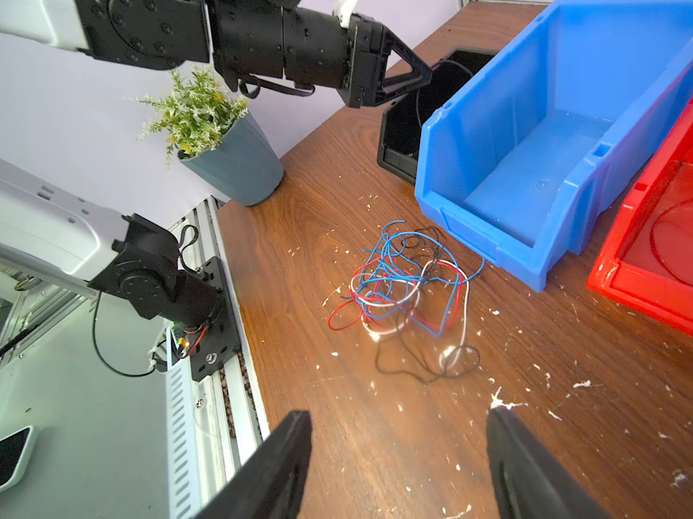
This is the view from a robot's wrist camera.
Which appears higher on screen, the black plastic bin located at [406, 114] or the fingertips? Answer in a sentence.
In the photo, the black plastic bin located at [406, 114] appears higher than the fingertips.
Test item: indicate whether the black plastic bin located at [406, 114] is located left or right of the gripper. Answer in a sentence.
The lateral correction needed for the black plastic bin located at [406, 114] is to the right.
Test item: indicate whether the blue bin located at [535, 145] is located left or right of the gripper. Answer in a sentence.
The lateral correction needed for the blue bin located at [535, 145] is to the right.
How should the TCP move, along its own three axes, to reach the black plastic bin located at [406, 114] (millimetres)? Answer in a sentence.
The hand-frame displacement from the fingertips to the black plastic bin located at [406, 114] is 25 mm to the right, 77 mm up and 389 mm forward.
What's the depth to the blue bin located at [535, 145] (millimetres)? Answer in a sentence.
The distance from the camera to the blue bin located at [535, 145] is 372 mm.
